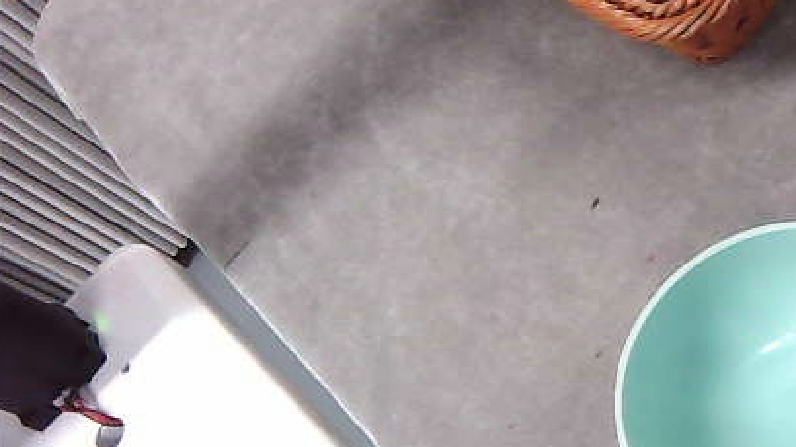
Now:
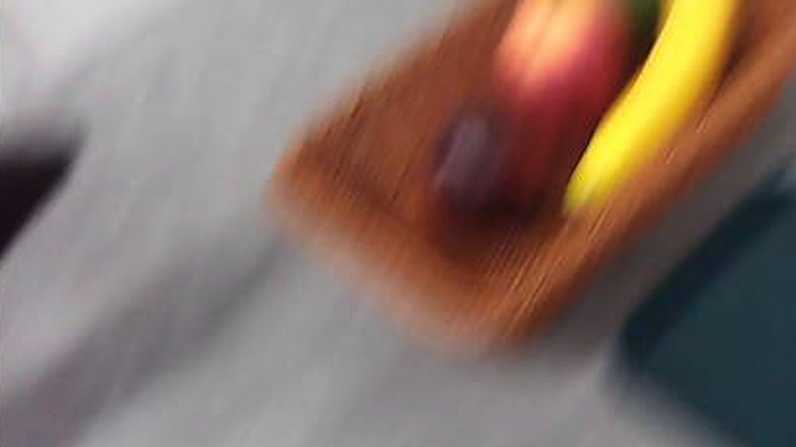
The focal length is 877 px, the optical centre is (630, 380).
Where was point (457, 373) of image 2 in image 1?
[656, 95]
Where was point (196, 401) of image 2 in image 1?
[393, 147]
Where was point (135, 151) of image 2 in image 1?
out of view
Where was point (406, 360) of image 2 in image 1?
[600, 85]
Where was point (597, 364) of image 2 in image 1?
out of view
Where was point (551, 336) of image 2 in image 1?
[760, 42]
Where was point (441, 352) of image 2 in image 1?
[637, 72]
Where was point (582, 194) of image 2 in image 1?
out of view
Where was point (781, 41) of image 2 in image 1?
out of view
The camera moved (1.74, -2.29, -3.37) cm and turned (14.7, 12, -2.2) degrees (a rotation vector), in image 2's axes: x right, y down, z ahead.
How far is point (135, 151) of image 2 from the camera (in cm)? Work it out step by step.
Same point in image 1: out of view, so can't triangulate
Depth by eye ≈ 62.3 cm
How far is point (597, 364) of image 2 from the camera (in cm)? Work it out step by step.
Same point in image 1: out of view, so can't triangulate
Depth by eye ≈ 46.0 cm
